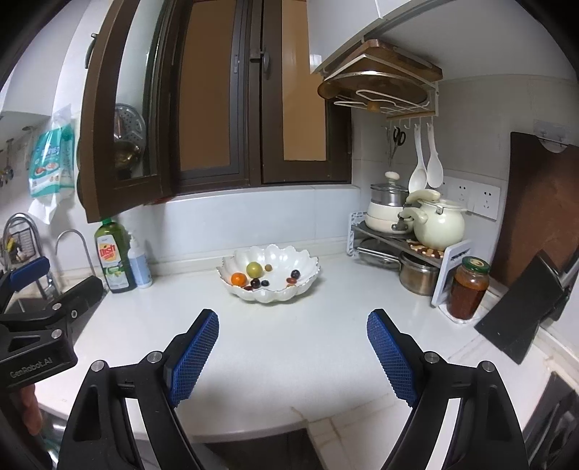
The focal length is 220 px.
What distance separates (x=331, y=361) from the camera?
1.220ft

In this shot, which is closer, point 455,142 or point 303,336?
point 303,336

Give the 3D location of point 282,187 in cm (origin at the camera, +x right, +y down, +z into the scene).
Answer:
(-3.6, -20.9, 74.8)

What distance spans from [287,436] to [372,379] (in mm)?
173

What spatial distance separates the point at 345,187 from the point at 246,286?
50.3 cm

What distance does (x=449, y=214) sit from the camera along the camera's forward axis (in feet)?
1.520

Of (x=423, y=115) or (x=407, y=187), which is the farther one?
(x=407, y=187)

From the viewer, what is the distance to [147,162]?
1.742ft

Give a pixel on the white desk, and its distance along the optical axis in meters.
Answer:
(289, 347), 0.410 meters

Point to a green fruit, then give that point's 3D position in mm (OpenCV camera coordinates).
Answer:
[254, 268], at (-110, 58, 641)

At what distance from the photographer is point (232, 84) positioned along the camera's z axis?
660 millimetres

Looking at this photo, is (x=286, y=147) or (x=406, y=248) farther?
(x=286, y=147)

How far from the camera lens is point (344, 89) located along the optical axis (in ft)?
1.694

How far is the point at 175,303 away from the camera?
1.759ft

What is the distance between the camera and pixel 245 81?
624mm

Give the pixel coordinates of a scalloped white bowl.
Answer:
[307,278]

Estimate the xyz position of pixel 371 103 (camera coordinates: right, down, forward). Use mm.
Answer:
(215, -401, 492)

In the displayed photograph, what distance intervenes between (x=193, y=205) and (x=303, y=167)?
0.408 m

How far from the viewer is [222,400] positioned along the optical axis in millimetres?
286

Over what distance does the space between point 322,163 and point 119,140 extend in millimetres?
715
